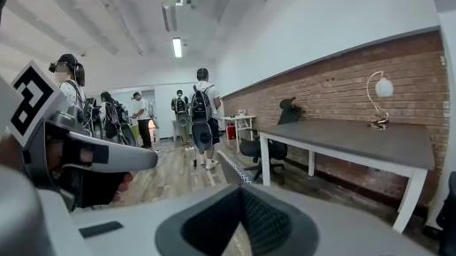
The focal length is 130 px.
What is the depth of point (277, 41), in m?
1.722
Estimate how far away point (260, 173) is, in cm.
159.4
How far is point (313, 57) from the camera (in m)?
1.259
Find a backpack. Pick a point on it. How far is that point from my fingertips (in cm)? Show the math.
Where the fingertips would meet: pixel (231, 179), depth ≈ 10.7 cm
Backpack: pixel (201, 111), depth ≈ 190.3 cm
Ahead = object depth - fingertip depth = 190.3 - 10.7 = 179.6 cm
Right of the fingertips ≈ -54.4 cm
Down from the fingertips ≈ -13.4 cm
Straight-line distance = sqrt(ahead^2 + right^2 + down^2) = sqrt(179.6^2 + (-54.4)^2 + (-13.4)^2) = 188.1 cm
